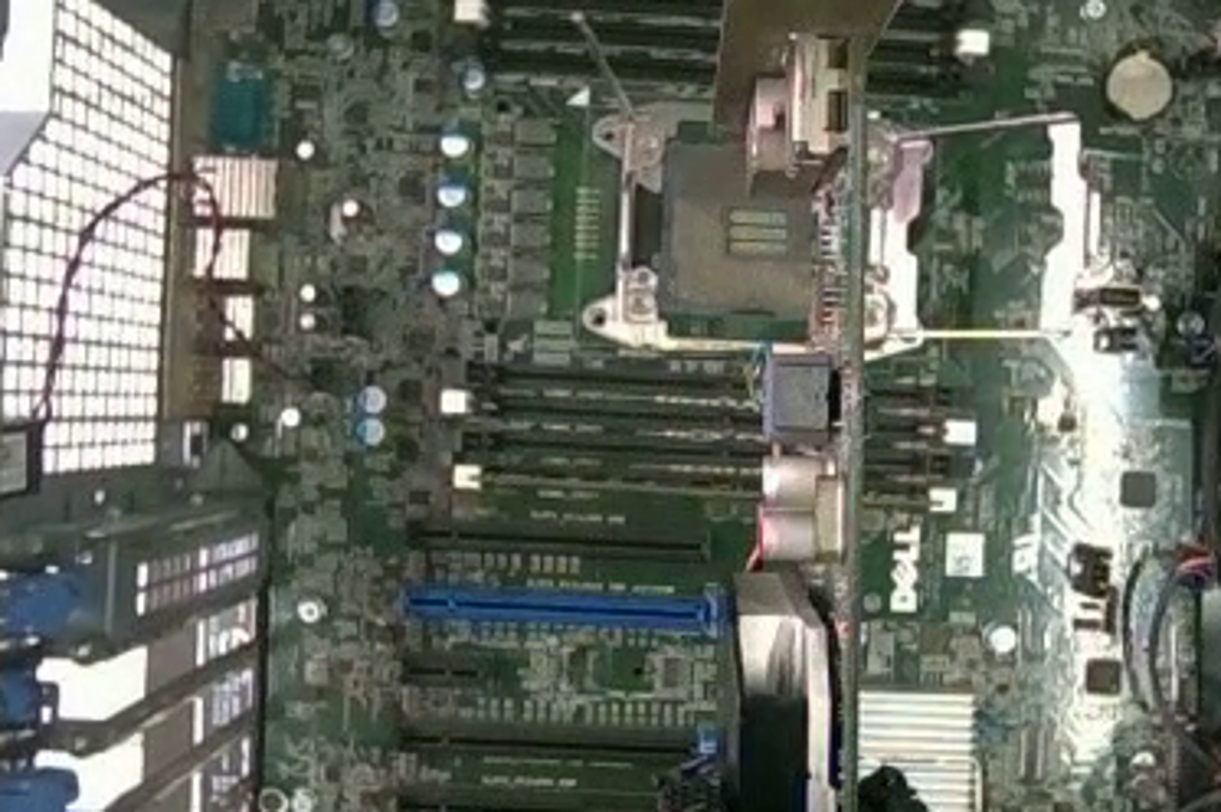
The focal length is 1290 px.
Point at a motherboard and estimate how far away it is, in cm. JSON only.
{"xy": [512, 446], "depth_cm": 38.7}
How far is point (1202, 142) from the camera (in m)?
0.40
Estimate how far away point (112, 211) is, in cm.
30.9
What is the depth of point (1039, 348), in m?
0.39
